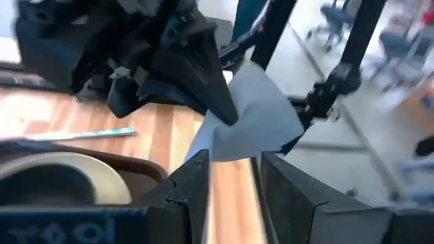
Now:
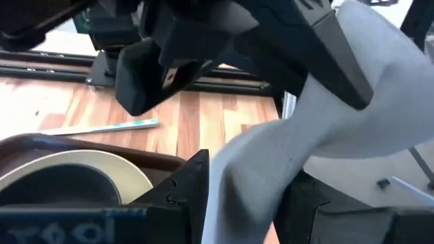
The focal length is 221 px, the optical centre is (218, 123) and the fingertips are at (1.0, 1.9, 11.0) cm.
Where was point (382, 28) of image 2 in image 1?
[257, 82]
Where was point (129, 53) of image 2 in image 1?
[118, 83]
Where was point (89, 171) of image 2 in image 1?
[71, 171]
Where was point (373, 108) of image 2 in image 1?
[241, 126]
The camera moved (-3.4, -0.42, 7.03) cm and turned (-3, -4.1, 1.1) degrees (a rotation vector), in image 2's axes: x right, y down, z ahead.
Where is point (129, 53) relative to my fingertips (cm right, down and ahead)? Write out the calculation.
Match in image 1: (118, 83)
Lens distortion: too large to triangulate
Depth by eye ≈ 12.8 cm
Right of the camera = (x − centre x) × depth / focal length = (129 − 218) × 12.8 / 221 = -5.2 cm
Down from the camera = (y − centre y) × depth / focal length = (53 − 123) × 12.8 / 221 = -4.1 cm
From the fingertips = (right, down, depth) − fingertips = (-5.2, -4.1, 12.8) − (1.0, 1.9, 11.0) = (-6.2, -6.0, 1.8) cm
Between the fingers? no
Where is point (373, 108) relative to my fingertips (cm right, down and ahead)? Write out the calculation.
Match in image 1: (241, 126)
Lens distortion: small
Corrected for the turn = (241, 126) rotated by (3, 4.1, -1.1) degrees = (257, 114)
Disparity in x = 257 − 373 = -116 px
Pixels from centre = 257 − 218 = 39 px
Depth = (focal length × move right − pixels from centre × move ahead) / disparity = (221 × (-3.4) − 39 × 7.03) / (-116) = (-751.4 − 274.17) / (-116) = -1025.57 / (-116) = 8.8 cm
Right of the camera = (x − centre x) × depth / focal length = (373 − 218) × 8.8 / 221 = 6.2 cm
Down from the camera = (y − centre y) × depth / focal length = (108 − 123) × 8.8 / 221 = -0.6 cm
From the fingertips = (right, down, depth) − fingertips = (6.2, -0.6, 8.8) − (1.0, 1.9, 11.0) = (5.2, -2.5, -2.2) cm
Between the fingers? no
